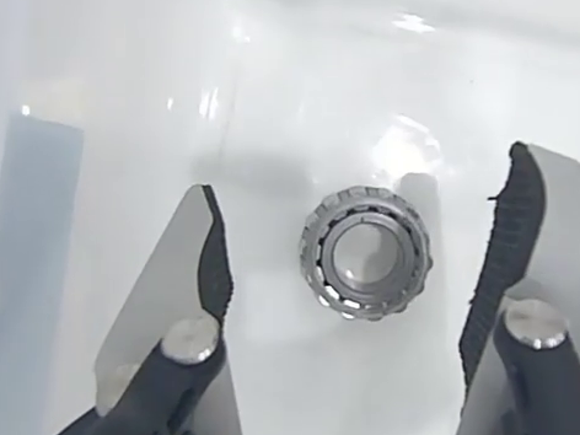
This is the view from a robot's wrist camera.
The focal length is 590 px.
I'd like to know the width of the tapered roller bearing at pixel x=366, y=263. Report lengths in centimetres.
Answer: 4 cm wide.
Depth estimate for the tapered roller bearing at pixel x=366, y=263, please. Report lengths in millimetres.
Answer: Close to 167 mm.
